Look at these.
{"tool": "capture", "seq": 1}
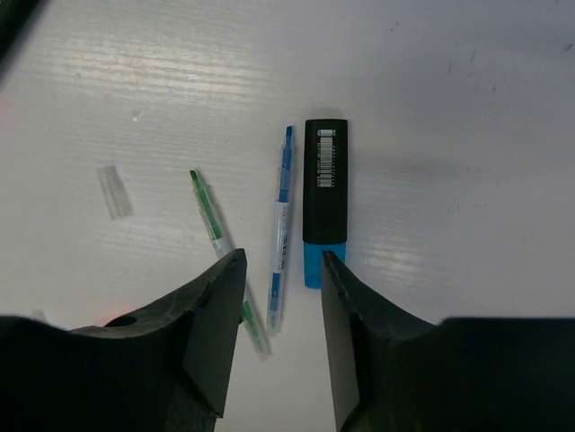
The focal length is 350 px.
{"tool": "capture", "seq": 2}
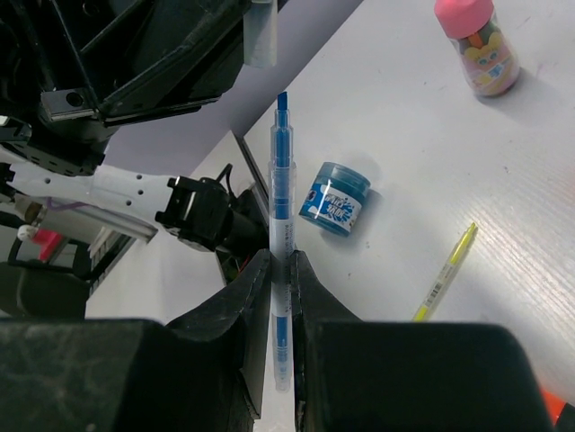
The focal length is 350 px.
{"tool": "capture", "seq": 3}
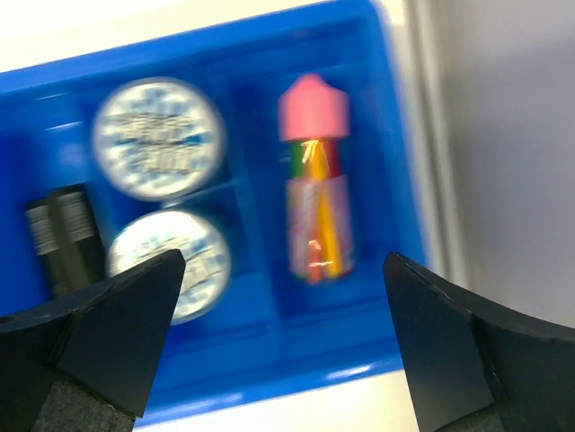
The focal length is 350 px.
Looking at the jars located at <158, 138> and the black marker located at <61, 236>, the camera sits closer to the jars.
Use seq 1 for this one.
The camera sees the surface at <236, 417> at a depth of 0.280 m.
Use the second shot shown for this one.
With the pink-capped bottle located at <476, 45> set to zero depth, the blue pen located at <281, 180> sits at -0.193 m.
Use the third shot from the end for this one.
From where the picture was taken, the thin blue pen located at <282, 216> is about 0.223 m away.
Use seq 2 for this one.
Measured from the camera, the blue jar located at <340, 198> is 0.395 m away.
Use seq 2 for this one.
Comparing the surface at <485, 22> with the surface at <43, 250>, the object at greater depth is the surface at <43, 250>.
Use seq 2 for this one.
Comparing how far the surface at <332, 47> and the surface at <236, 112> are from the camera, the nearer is the surface at <332, 47>.
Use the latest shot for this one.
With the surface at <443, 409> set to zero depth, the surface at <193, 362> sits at 0.144 m.
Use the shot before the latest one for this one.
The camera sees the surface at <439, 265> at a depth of 0.342 m.
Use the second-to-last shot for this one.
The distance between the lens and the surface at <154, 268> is 0.732 m.
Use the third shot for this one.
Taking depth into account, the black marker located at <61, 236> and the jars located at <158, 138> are 0.120 m apart.
